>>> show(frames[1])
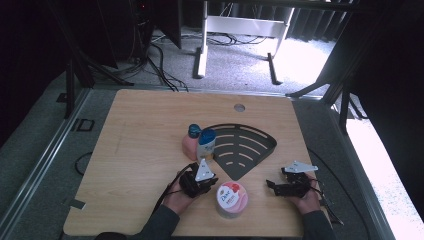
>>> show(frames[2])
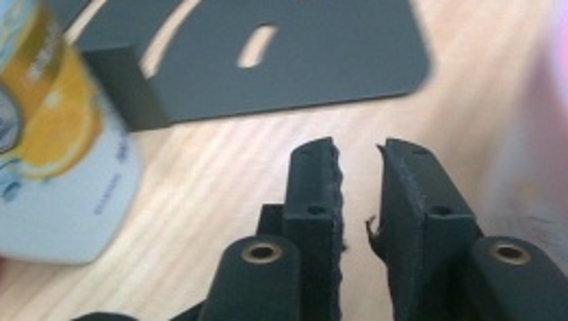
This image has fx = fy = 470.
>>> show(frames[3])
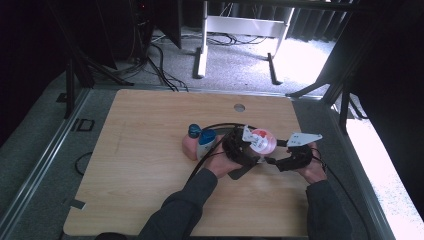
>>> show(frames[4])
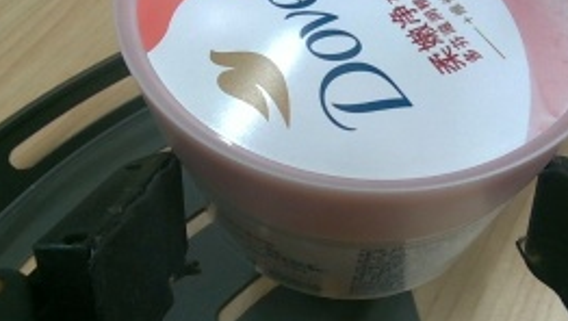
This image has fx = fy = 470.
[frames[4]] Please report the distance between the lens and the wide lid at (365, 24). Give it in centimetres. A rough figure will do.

The camera depth at the wide lid at (365, 24) is 7 centimeters.

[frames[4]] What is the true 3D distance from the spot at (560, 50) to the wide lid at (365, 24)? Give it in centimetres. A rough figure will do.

The distance from the spot at (560, 50) to the wide lid at (365, 24) is 3 centimeters.

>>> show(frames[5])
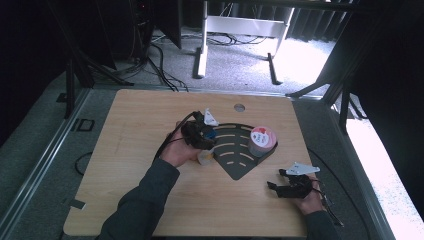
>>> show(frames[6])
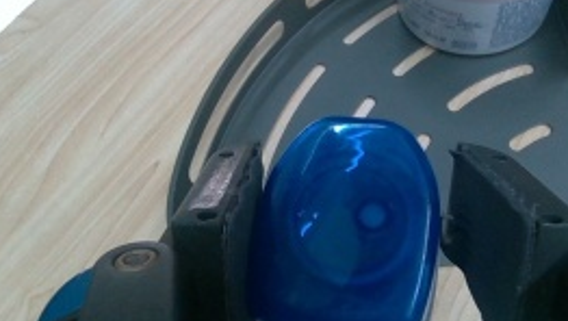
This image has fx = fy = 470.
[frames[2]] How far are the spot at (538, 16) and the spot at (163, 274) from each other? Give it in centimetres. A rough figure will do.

Between the spot at (538, 16) and the spot at (163, 274), the distance is 17 centimeters.

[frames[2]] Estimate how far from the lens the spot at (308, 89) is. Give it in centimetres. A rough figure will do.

Looking through the camera, the spot at (308, 89) is about 18 centimeters away.

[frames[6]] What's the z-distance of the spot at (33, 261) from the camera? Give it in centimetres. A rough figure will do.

The z-distance from the camera to the spot at (33, 261) is 28 centimeters.

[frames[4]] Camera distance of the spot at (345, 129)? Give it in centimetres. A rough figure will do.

In camera coordinates, the spot at (345, 129) has a depth of 6 centimeters.

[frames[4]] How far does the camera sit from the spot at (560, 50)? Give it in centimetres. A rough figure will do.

Relative to the camera, the spot at (560, 50) sits at a depth of 7 centimeters.

